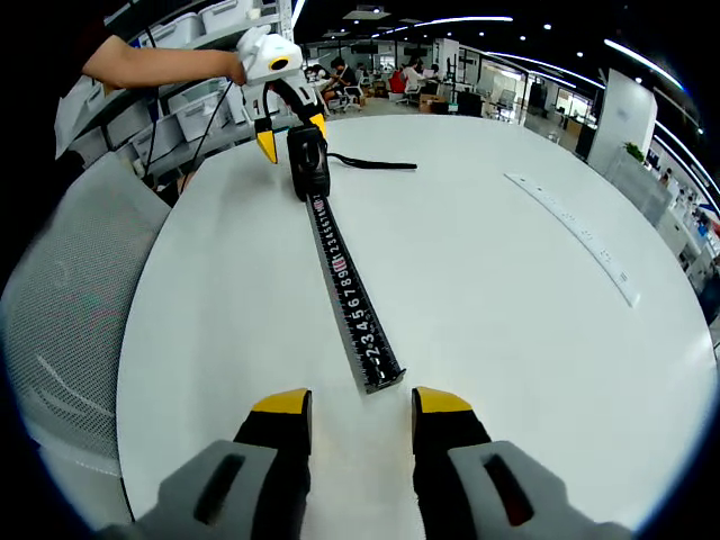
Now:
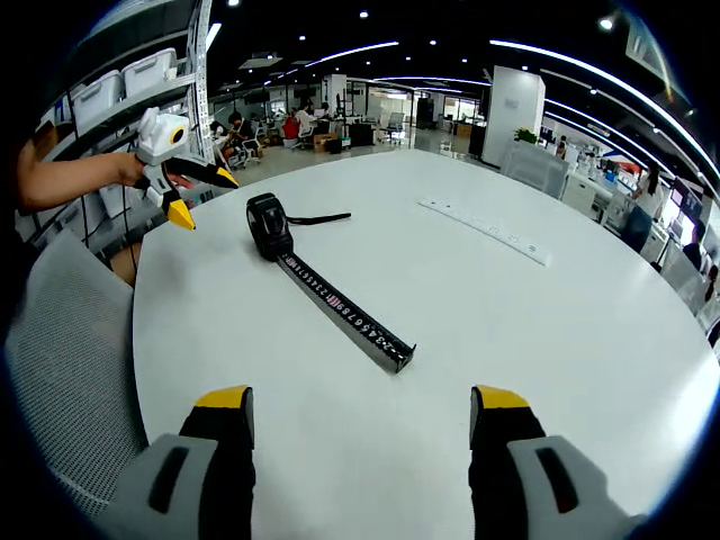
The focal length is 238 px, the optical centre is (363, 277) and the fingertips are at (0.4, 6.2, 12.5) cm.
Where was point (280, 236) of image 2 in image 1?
[314, 174]
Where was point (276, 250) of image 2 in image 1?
[309, 188]
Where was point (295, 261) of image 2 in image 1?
[323, 205]
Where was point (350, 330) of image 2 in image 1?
[338, 309]
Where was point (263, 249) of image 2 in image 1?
[296, 185]
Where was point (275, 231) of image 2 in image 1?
[307, 166]
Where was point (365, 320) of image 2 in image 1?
[362, 302]
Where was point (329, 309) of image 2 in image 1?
[328, 274]
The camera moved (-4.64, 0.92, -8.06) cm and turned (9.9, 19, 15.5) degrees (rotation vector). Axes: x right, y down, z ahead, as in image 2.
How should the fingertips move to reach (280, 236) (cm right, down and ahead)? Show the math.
Match in image 1: (314, 174)
Lens distortion: small
With the camera's turn undone = (314, 174) rotated by (-9.9, -19, -15.5) degrees = (204, 237)
Disparity in x = 204 − 280 = -76 px
Pixels from centre = 204 − 363 = -159 px
Depth = (focal length × move right − pixels from centre × move ahead) ÷ disparity = (238 × (-4.64) − (-159) × (-8.06)) ÷ (-76) = (-1104.32 − 1281.54) ÷ (-76) = -2385.86 ÷ (-76) = 31.4 cm
Right of the camera ≈ -11.5 cm
Down from the camera ≈ -5.7 cm
Offset = (right, down, depth) − fingertips = (-11.5, -5.7, 31.4) − (0.4, 6.2, 12.5) = (-11.9, -11.9, 18.9) cm
Between the fingers? no
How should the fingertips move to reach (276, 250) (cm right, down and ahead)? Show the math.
Match in image 1: (309, 188)
Lens distortion: small
With the camera's turn undone = (309, 188) rotated by (-9.9, -19, -15.5) degrees = (201, 253)
Disparity in x = 201 − 276 = -75 px
Pixels from centre = 201 − 363 = -162 px
Depth = (focal length × move right − pixels from centre × move ahead) ÷ disparity = (238 × (-4.64) − (-162) × (-8.06)) ÷ (-75) = (-1104.32 − 1305.72) ÷ (-75) = -2410.04 ÷ (-75) = 32.1 cm
Right of the camera ≈ -12.5 cm
Down from the camera ≈ -3.9 cm
Offset = (right, down, depth) − fingertips = (-12.5, -3.9, 32.1) − (0.4, 6.2, 12.5) = (-12.9, -10.1, 19.6) cm
Between the fingers? no
